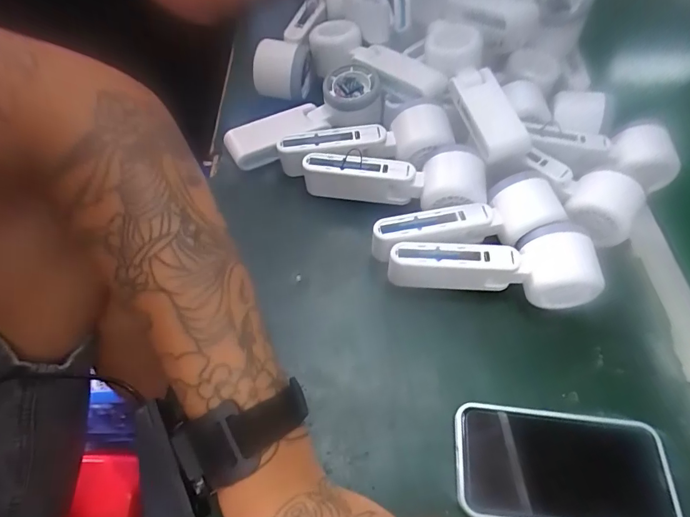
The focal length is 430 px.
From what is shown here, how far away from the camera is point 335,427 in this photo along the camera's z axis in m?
0.315

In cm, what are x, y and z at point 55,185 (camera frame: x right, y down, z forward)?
(-15.0, -3.8, 22.3)

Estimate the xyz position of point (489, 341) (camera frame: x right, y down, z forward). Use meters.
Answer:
(0.118, 0.068, 0.351)

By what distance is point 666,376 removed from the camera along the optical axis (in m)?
0.338

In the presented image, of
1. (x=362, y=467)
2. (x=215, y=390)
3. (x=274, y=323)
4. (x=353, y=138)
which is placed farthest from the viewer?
(x=353, y=138)

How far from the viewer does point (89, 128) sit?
0.745ft

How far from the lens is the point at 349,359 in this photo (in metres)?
0.339

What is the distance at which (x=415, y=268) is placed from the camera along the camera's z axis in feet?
1.144

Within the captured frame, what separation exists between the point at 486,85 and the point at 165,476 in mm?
415

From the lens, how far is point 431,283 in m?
0.365

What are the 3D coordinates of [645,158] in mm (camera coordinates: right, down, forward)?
(282, -94, 402)

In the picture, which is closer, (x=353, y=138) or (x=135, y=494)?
(x=353, y=138)

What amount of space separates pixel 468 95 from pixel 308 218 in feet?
0.630

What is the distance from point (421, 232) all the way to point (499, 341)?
109 mm

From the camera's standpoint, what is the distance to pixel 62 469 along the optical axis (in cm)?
40.5

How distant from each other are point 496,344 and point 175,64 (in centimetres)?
48.6

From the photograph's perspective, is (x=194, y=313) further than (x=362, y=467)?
No

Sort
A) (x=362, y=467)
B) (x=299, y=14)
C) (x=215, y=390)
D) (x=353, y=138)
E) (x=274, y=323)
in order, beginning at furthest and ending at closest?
1. (x=299, y=14)
2. (x=353, y=138)
3. (x=274, y=323)
4. (x=362, y=467)
5. (x=215, y=390)

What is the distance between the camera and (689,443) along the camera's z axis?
313 mm

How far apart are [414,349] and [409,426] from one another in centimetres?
6.0

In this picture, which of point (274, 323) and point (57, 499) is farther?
point (57, 499)

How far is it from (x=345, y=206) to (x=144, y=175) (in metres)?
0.224

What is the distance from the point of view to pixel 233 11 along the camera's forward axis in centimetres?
43.4
